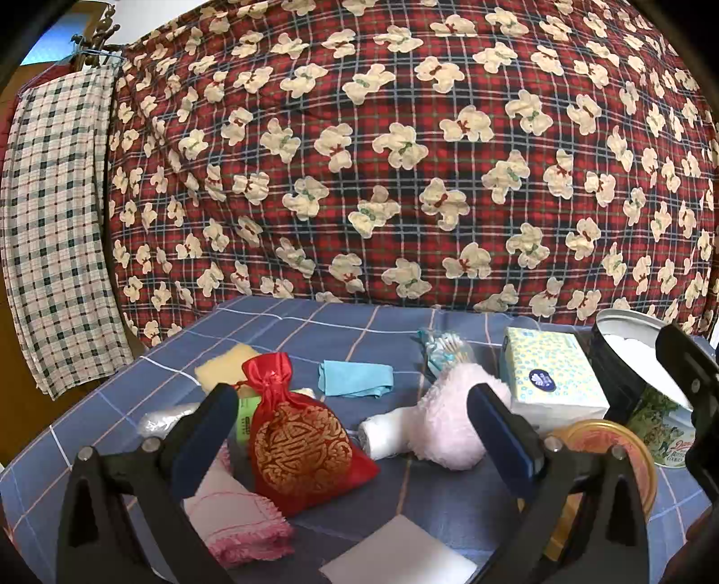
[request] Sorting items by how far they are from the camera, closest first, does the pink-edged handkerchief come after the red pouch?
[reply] no
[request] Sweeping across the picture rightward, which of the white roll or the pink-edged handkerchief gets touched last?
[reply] the white roll
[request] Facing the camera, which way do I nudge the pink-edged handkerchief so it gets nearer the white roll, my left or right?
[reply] left
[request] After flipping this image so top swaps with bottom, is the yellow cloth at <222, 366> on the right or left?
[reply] left
